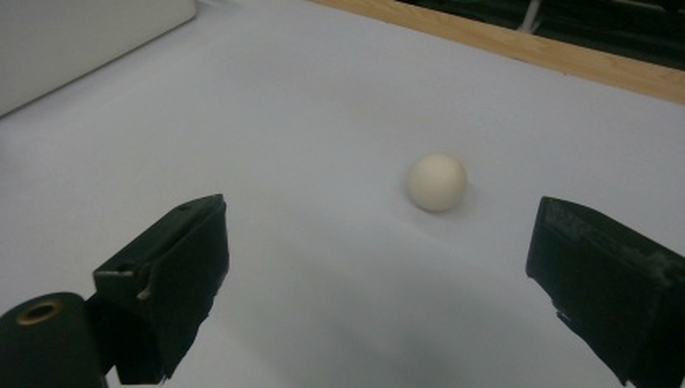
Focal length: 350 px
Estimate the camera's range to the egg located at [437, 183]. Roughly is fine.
23 centimetres
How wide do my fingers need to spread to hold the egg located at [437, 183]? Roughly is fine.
4 centimetres
